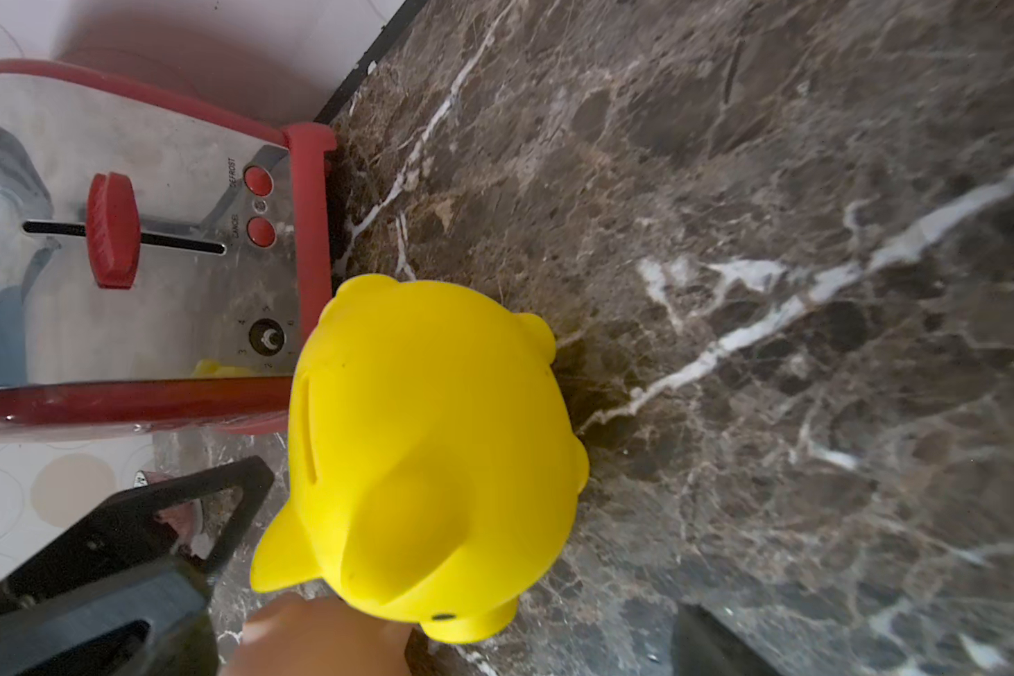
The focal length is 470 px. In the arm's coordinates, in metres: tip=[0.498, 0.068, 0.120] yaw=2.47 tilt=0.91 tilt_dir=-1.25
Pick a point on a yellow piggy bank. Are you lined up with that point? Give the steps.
Yellow piggy bank: at (438, 460)
Where the gripper would land if it went straight down: (663, 520)
Error right in the image ≈ -0.027 m
Error up in the image ≈ 0.027 m
Image right, in the arm's axes = (cos(yaw), sin(yaw)) = (cos(2.47), sin(2.47)) = (-0.783, 0.622)
Image up, in the arm's axes = (-sin(yaw), cos(yaw)) = (-0.622, -0.783)
Move = error right × image right + error up × image up = -0.027 × (-0.783, 0.622) + 0.027 × (-0.622, -0.783) = (0.004, -0.038) m
Goal = tip + move = (0.498, 0.068) + (0.004, -0.038) = (0.502, 0.030) m
Length of the move = √(0.004² + (-0.038)²) = 0.038 m
Lined up (within 0.02 m)? 0.038 ≥ 0.02, so no
